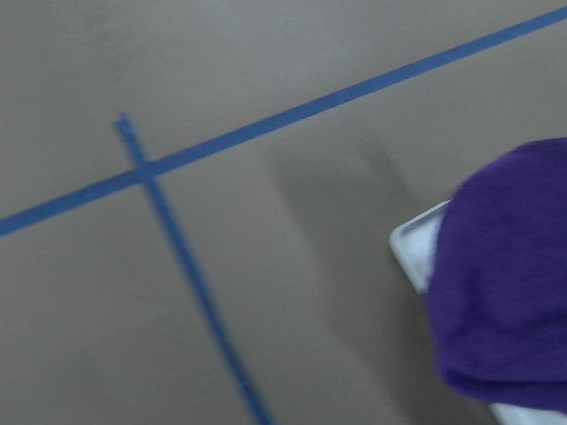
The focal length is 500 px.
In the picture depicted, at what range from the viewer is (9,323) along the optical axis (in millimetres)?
274

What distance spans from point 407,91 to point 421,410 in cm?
21.1

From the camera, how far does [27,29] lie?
0.315 meters

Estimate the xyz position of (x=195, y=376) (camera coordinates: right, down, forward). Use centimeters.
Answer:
(-5.0, 9.3, 28.7)

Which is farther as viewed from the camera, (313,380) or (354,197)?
(354,197)

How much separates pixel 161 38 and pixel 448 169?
0.703 feet

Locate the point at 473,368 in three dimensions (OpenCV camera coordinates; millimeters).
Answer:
(94, 78, 257)

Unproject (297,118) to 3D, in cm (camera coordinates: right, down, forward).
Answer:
(0.9, -6.3, 33.7)

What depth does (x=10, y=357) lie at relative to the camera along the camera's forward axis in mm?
270

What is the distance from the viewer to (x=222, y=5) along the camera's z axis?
347mm

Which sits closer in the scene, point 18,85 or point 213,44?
point 18,85

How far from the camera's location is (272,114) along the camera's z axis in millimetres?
335

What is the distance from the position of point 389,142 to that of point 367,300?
0.356 ft

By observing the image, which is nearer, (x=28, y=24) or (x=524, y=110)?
(x=28, y=24)

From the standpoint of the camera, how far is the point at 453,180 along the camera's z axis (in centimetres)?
34.9

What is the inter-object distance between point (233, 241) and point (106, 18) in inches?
6.76

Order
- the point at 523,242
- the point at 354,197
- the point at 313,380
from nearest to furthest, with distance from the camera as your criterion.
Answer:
the point at 523,242
the point at 313,380
the point at 354,197

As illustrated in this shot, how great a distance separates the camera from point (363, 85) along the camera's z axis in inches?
13.92

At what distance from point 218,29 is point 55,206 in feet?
0.523

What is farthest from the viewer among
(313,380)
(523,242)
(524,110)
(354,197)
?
(524,110)

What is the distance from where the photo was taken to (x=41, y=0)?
322 millimetres

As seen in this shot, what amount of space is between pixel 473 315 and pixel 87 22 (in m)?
0.295

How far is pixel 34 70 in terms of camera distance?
12.20 inches
